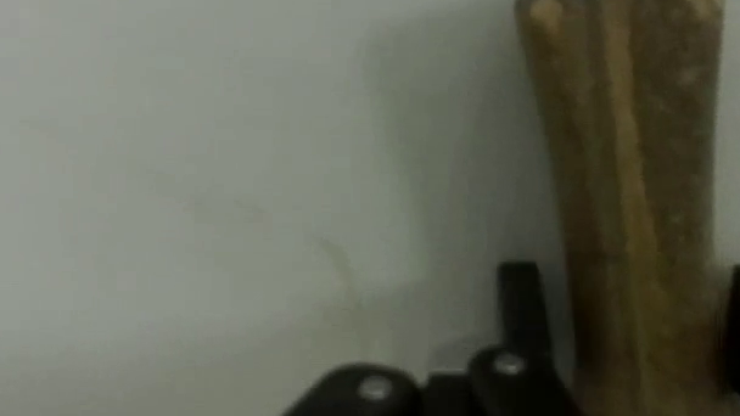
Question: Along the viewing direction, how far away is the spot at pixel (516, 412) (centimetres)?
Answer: 11.2

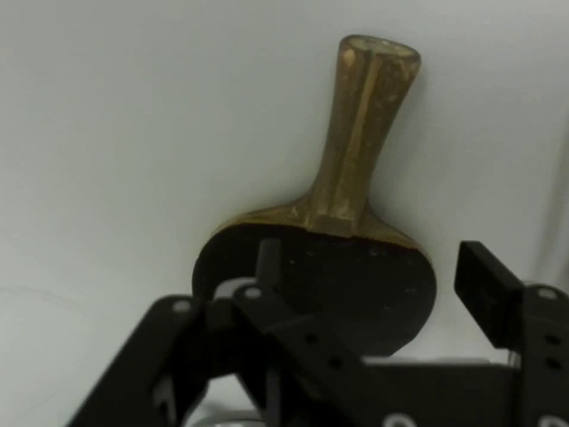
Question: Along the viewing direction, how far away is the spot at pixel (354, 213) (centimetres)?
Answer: 22.3

